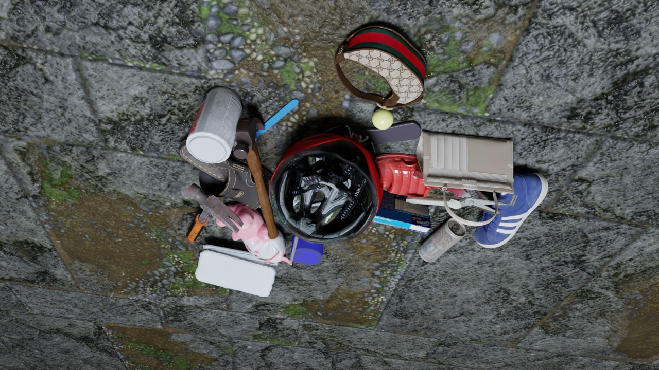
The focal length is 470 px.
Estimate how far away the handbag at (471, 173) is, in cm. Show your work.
Edges: (417, 160), (513, 160)
Actual span ≈ 17.9 cm
Apparent span = 513 − 417 = 96 px
Distance = focal length × actual span / apparent span = 470 × 17.9 / 96 = 87.6 cm
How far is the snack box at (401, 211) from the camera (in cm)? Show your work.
Edges: (377, 211), (430, 227)
Actual span ≈ 12.5 cm
Apparent span = √((430 − 377)² + (227 − 211)²) = 55 px
Distance = focal length × actual span / apparent span = 470 × 12.5 / 55 = 106.8 cm
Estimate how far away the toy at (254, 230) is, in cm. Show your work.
Edges: (227, 205), (286, 251)
Actual span ≈ 18.5 cm
Apparent span = √((286 − 227)² + (251 − 205)²) = 75 px
Distance = focal length × actual span / apparent span = 470 × 18.5 / 75 = 115.9 cm
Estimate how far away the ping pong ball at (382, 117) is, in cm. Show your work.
Edges: (371, 119), (393, 119)
Actual span ≈ 4.1 cm
Apparent span = 393 − 371 = 22 px
Distance = focal length × actual span / apparent span = 470 × 4.1 / 22 = 87.6 cm
